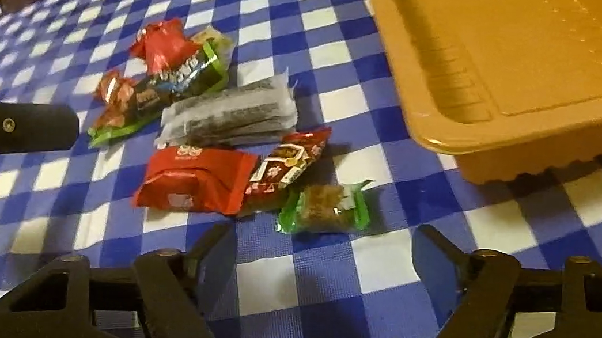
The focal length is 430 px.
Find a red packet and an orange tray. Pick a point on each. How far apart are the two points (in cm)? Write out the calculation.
Red packet: at (185, 179), depth ≈ 21.6 cm
Orange tray: at (537, 46), depth ≈ 27.7 cm
Difference in the image plane ≈ 24.0 cm
Depth difference = 27.7 - 21.6 = 6.1 cm
Straight-line distance = sqrt(difference in the image plane^2 + depth difference^2) = sqrt(24.0^2 + 6.1^2) = 24.8 cm
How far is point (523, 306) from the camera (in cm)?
7.7
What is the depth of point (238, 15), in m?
0.381
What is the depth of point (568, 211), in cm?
18.2
